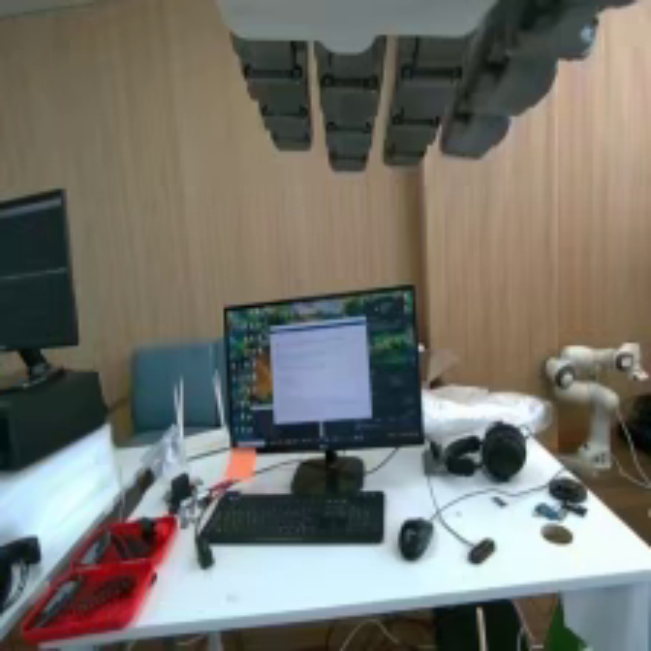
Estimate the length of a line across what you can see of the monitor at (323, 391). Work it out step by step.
Real size ≈ 52.4 cm
Opposite edges: (231, 399), (417, 384)
Size in pixels = √((417 - 231)² + (399 - 384)²) = 187 px
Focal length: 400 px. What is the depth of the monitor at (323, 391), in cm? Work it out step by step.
Distance from the camera = focal length · real size / size in pixels = 400 · 52.4 / 187 = 112.1 cm
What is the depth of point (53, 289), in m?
1.10
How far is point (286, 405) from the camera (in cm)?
111.8
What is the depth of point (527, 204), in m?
2.49
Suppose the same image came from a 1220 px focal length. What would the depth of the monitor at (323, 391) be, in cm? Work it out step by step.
Distance from the camera = focal length · real size / size in pixels = 1220 · 52.4 / 187 = 341.9 cm
